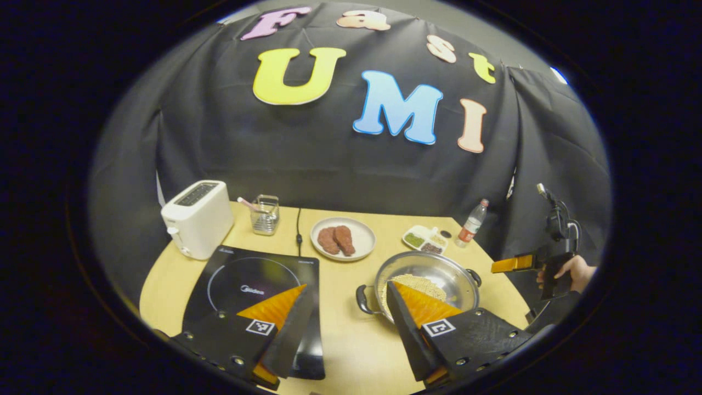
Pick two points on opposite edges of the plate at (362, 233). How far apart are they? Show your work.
True size ≈ 22.0 cm
Edge pixels: (310, 239), (375, 239)
Size in the image = 375 - 310 = 65 px
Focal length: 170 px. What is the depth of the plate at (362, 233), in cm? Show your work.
Depth = focal length × true size / size in the image = 170 × 22.0 / 65 = 57.5 cm
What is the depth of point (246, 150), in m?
0.593
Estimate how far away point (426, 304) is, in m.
0.102
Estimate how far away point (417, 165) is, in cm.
73.6
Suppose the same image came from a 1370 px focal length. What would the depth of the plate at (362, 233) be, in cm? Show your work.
Depth = focal length × true size / size in the image = 1370 × 22.0 / 65 = 463.7 cm
